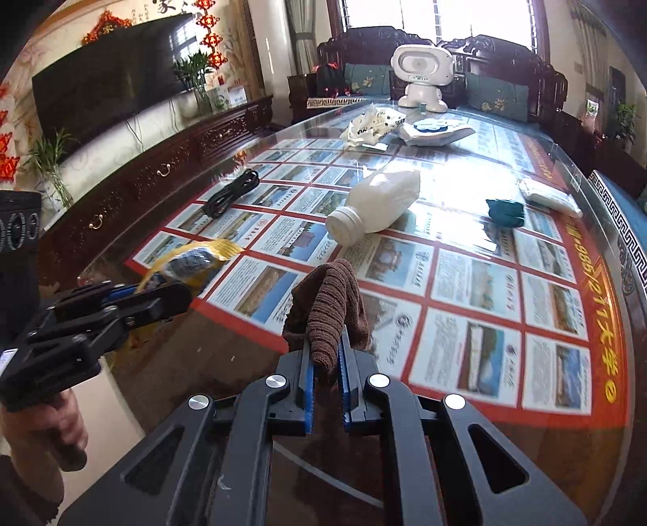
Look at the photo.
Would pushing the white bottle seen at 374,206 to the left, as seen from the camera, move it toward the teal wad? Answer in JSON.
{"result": "no"}
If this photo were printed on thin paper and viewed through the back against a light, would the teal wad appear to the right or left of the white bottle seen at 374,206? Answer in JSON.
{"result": "left"}
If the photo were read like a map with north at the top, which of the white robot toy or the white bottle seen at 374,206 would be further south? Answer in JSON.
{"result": "the white bottle"}
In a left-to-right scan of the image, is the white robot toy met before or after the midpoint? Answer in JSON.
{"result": "after"}
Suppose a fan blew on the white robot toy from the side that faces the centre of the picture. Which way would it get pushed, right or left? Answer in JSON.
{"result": "right"}
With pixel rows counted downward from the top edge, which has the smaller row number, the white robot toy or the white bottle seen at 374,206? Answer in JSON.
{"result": "the white robot toy"}
